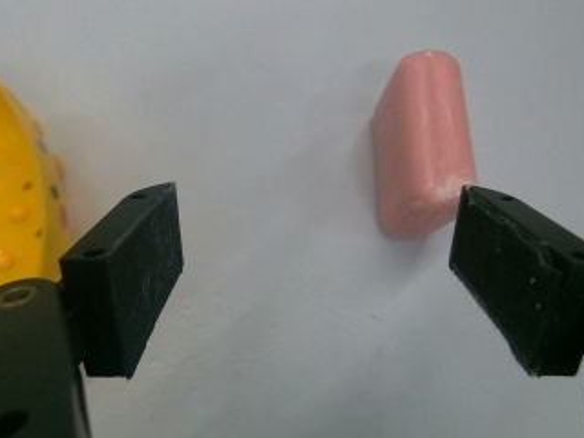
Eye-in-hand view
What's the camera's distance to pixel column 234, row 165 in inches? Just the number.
8.3
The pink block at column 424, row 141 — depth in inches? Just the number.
6.5
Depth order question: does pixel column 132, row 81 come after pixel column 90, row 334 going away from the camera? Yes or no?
Yes.
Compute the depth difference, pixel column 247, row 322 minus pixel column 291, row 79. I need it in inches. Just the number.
-1.7
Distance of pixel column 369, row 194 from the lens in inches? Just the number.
8.3
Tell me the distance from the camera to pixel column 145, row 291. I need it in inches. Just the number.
3.4
